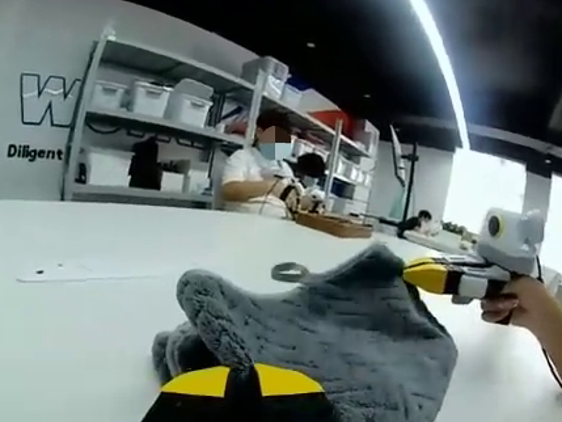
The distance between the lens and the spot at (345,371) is 0.16 meters.
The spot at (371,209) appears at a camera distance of 6.00 meters.
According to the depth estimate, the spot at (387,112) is 4.70 meters from the camera.
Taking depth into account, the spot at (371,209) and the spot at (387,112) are 2.21 meters apart.
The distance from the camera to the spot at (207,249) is 0.51 meters.
